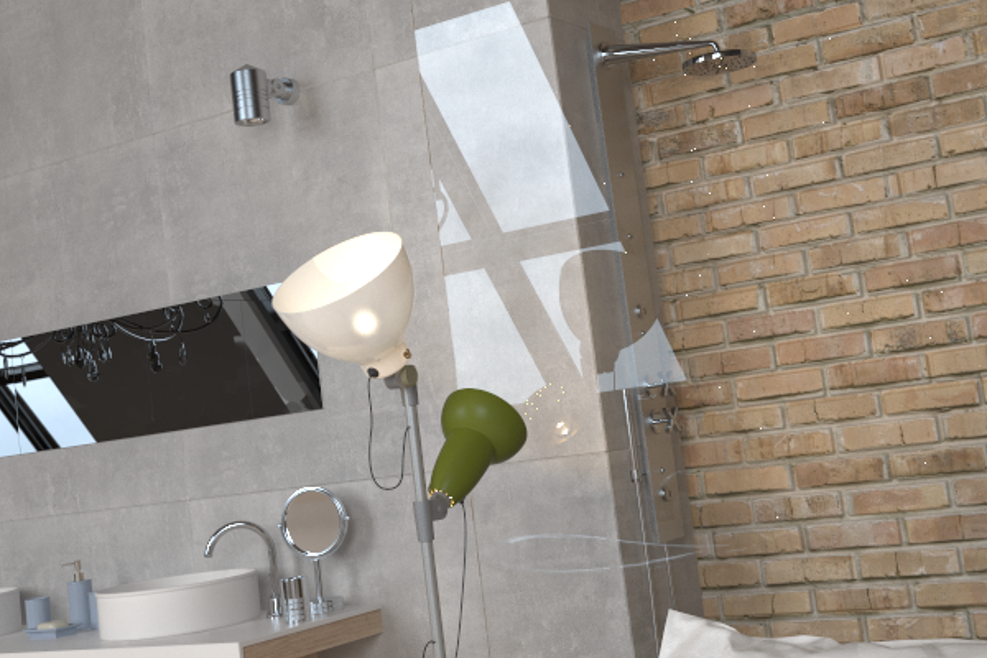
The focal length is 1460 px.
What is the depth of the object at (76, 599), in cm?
438.2
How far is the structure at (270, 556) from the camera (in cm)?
407.7
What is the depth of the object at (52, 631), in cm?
423.8
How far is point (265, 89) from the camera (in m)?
4.098
